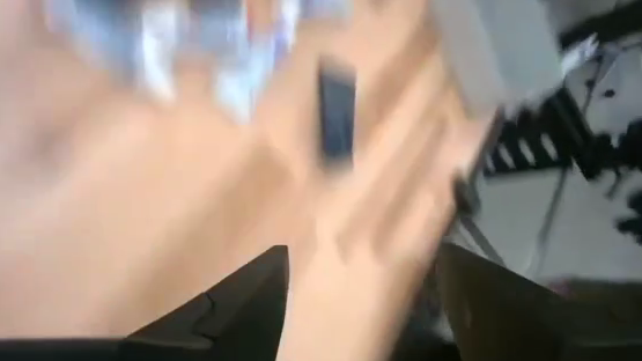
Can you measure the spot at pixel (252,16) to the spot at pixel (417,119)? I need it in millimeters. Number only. 227
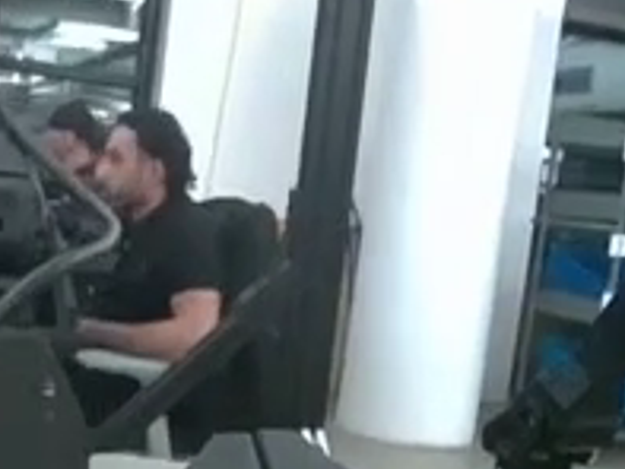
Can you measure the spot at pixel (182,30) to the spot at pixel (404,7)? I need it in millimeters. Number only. 956
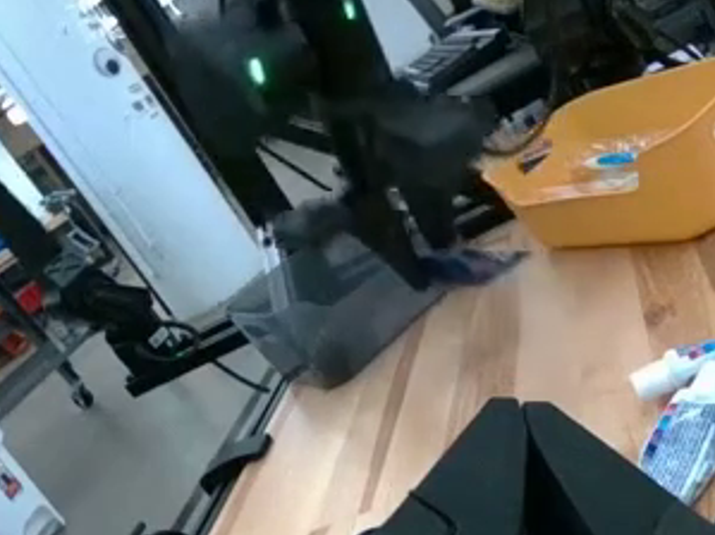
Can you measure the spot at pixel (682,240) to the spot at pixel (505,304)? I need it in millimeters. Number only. 145
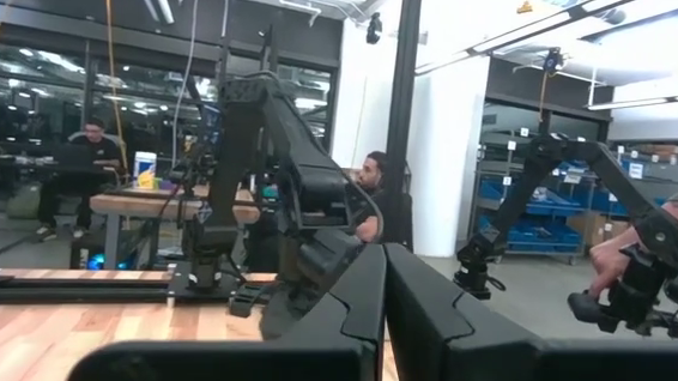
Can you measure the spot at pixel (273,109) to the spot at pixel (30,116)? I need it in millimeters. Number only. 4366
